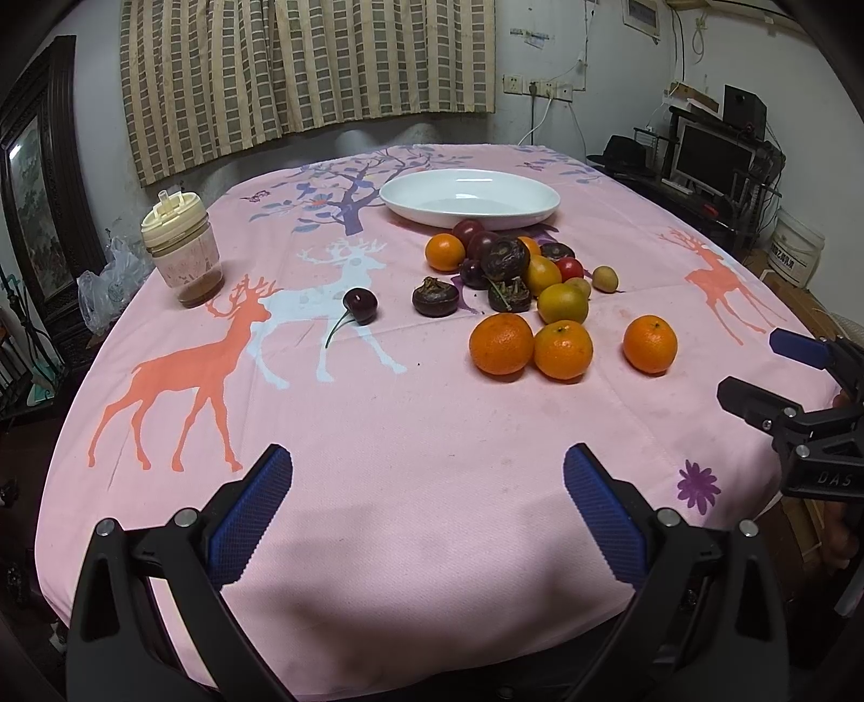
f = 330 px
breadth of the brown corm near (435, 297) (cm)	3.8
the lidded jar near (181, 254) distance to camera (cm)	26.5
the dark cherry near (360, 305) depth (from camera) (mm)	256
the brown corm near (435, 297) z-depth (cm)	25.9
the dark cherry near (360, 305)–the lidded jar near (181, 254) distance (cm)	21.5
